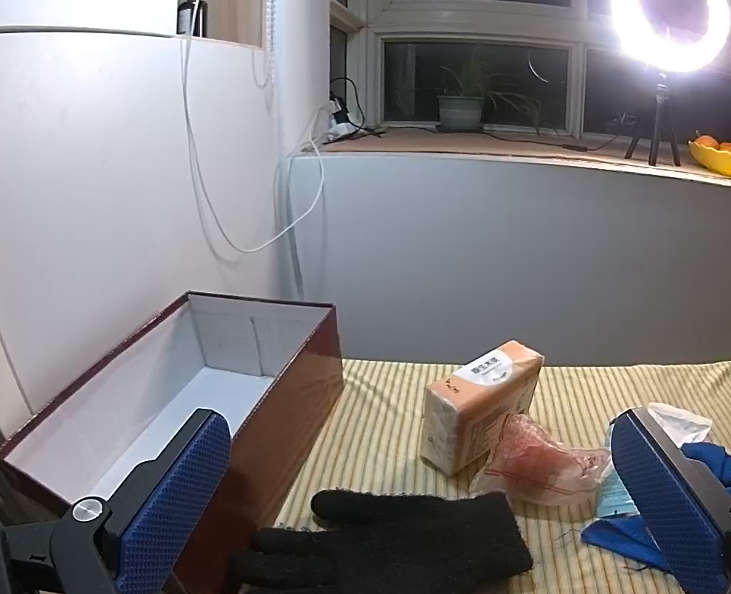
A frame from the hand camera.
| more distant: the surface at (608, 308) or the surface at (105, 408) | the surface at (608, 308) |
| the surface at (366, 144) vs the surface at (594, 573) farther | the surface at (366, 144) |
| the surface at (95, 441) or the surface at (721, 157) farther away | the surface at (721, 157) |
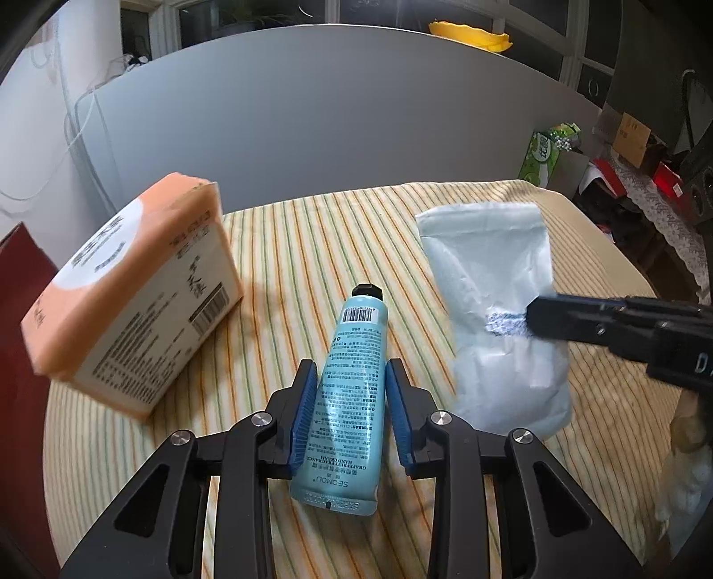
| more distant: the surface at (374, 371) or the surface at (167, 134) | the surface at (167, 134) |
| the surface at (256, 71) vs the surface at (264, 415) farther | the surface at (256, 71) |
| the surface at (329, 60) or the surface at (285, 236) farther away | the surface at (329, 60) |
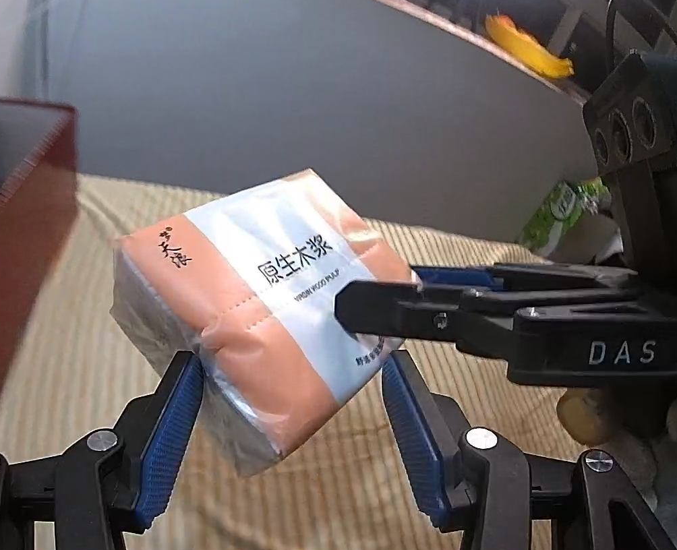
| more distant: the surface at (74, 364) or the surface at (626, 92) | the surface at (74, 364) |
| the surface at (227, 54) vs the surface at (122, 269) farther | the surface at (227, 54) |
| the surface at (350, 484) or the surface at (191, 296) farther away | the surface at (350, 484) |
